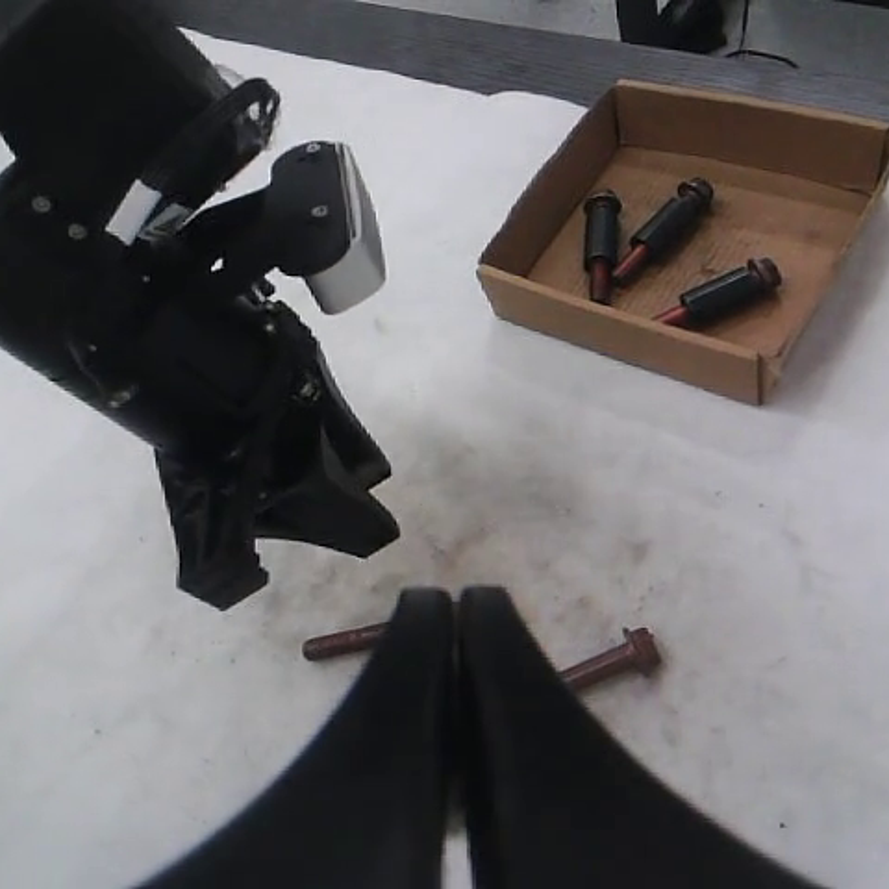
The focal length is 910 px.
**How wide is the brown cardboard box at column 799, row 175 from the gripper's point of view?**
About 16.0 cm.

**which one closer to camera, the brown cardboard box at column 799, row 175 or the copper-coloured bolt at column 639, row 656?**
The copper-coloured bolt.

